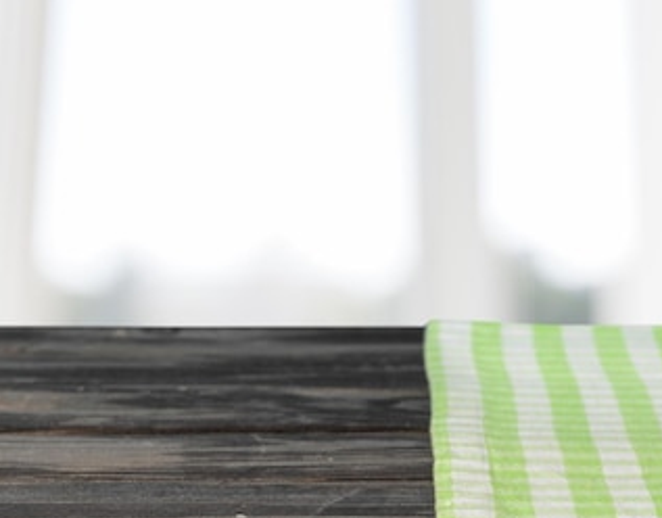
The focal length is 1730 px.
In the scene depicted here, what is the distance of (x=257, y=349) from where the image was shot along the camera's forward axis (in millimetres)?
733

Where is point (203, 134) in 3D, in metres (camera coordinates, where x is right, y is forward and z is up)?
(-0.20, 2.77, 0.20)

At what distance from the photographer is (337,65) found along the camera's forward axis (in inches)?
109

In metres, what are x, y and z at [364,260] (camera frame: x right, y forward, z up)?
(0.05, 2.83, 0.00)

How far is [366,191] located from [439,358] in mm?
2094

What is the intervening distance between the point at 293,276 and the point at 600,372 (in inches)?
85.0

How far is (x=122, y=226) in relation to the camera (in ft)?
9.28

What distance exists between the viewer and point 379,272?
284cm

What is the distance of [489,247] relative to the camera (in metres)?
2.82

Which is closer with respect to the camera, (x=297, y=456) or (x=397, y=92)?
(x=297, y=456)

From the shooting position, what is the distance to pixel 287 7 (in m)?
2.76

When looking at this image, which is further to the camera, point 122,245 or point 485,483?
point 122,245

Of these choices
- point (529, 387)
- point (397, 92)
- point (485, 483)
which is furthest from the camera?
point (397, 92)

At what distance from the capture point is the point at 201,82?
2759 mm

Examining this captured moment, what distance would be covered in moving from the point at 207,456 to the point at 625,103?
231 centimetres

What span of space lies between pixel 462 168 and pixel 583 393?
2133 millimetres

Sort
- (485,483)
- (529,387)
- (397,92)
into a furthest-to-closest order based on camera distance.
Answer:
(397,92)
(529,387)
(485,483)

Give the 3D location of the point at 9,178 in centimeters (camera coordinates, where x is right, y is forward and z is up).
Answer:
(-51, 279, 13)

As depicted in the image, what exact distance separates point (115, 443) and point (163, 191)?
87.2 inches

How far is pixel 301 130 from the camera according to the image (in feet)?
9.07

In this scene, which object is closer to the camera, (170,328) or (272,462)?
(272,462)

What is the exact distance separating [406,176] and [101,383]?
2.12 metres

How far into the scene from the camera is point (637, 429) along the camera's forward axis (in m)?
0.62
